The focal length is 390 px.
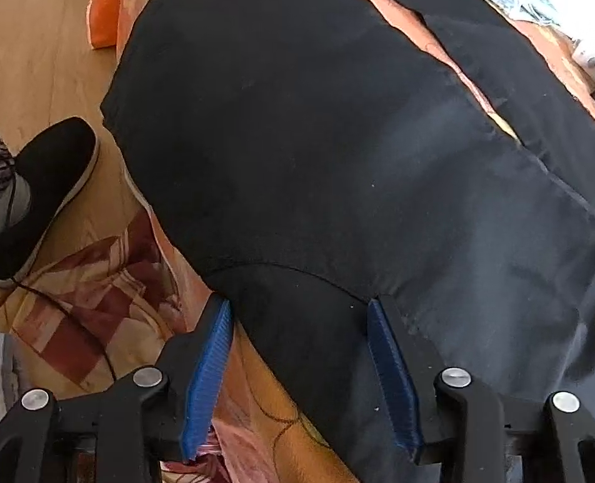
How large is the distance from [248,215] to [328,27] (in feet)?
0.383

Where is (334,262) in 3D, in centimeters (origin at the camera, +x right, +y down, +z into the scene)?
(1.2, 0.7, 12.6)

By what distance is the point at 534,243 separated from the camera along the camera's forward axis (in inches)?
6.48

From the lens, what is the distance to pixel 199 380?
0.263 ft

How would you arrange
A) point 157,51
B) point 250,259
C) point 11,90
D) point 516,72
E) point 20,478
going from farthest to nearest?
point 11,90, point 516,72, point 157,51, point 250,259, point 20,478

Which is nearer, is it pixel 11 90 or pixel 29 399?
pixel 29 399

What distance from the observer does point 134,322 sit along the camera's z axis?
0.394 m

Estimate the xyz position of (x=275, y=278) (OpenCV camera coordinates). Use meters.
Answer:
(-0.007, 0.012, 0.118)

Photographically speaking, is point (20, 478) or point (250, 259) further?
point (250, 259)

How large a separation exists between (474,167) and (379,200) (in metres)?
0.066

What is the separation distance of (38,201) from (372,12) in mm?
381

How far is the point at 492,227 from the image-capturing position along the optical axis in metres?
0.158

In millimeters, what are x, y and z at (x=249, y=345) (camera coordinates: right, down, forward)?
(-15, 32, 115)

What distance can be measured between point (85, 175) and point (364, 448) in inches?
18.12

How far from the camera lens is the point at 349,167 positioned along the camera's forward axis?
142 mm

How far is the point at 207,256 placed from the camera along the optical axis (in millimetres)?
122

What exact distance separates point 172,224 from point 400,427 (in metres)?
0.095

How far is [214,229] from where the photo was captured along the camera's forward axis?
0.124m

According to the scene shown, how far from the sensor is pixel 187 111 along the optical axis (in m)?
0.136

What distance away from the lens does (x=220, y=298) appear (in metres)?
0.115

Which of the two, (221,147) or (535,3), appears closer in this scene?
(221,147)

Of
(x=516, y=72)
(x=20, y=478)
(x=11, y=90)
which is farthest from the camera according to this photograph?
(x=11, y=90)
